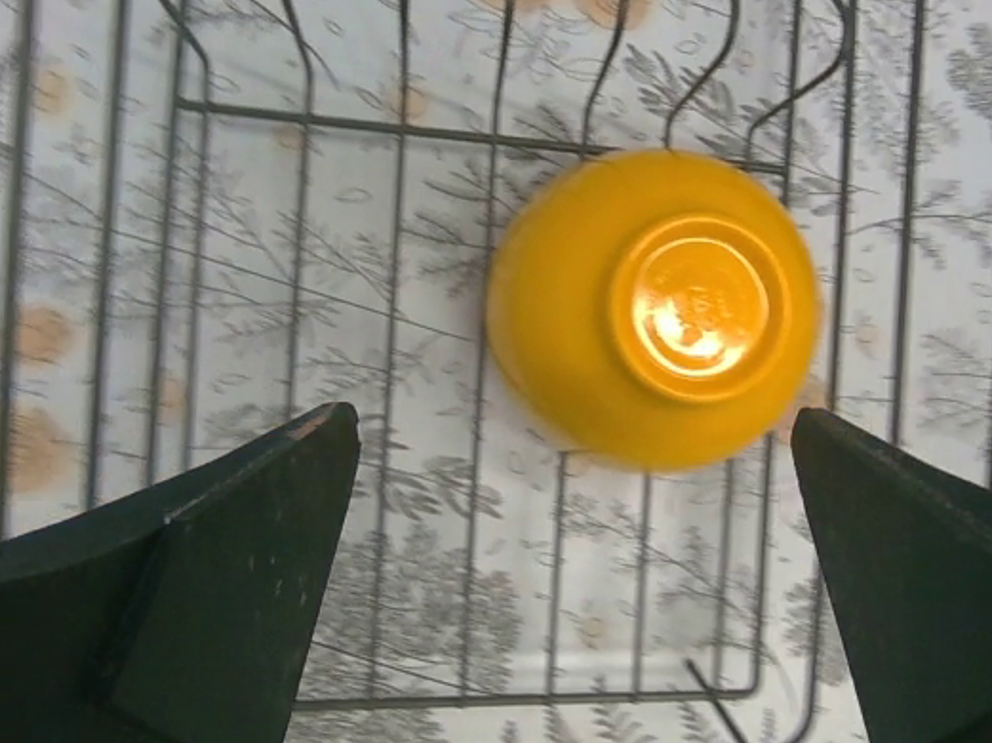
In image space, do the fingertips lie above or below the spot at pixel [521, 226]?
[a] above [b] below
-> b
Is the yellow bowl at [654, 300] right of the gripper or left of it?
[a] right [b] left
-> a
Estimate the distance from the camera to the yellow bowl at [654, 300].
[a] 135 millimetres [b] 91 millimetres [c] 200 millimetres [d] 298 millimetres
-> c
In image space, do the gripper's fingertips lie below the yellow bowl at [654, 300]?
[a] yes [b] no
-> a
